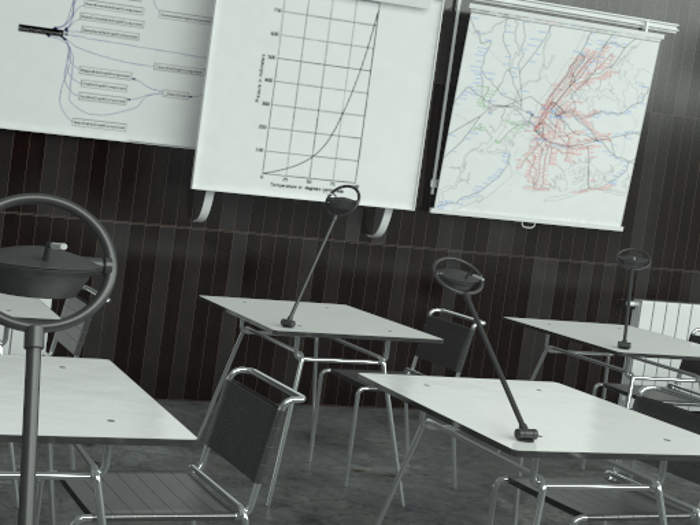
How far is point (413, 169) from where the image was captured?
6.22m

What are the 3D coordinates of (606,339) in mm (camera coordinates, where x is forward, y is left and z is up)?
(5306, -1086, -325)

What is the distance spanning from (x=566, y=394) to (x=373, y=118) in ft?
8.73

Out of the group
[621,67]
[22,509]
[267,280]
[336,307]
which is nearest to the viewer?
[22,509]

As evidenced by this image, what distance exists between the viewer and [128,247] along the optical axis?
590cm

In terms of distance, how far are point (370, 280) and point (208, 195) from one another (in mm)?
1072

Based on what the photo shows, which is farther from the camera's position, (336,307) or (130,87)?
(130,87)

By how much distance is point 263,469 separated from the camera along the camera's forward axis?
2926 mm

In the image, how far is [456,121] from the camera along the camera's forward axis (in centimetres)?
641

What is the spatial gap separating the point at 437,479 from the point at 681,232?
9.02 feet

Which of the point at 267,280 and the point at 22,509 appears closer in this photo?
the point at 22,509

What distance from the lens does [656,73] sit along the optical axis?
700 cm

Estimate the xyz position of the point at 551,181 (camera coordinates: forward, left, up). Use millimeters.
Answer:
(6710, -1089, 442)

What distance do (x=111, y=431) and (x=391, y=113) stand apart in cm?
383

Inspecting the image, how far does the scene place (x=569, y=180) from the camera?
6.75 meters

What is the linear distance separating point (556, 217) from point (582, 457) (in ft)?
13.0

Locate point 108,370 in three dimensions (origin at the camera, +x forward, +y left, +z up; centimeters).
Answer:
(320, 64, -29)

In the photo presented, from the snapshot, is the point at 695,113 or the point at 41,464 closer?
the point at 41,464

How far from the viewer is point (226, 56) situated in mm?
5754

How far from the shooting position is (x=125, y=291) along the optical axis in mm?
5927

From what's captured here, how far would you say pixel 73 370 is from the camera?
10.3ft

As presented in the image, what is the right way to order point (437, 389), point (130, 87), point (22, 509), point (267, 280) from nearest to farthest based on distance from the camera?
1. point (22, 509)
2. point (437, 389)
3. point (130, 87)
4. point (267, 280)

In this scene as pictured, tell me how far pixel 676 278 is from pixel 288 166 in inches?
102
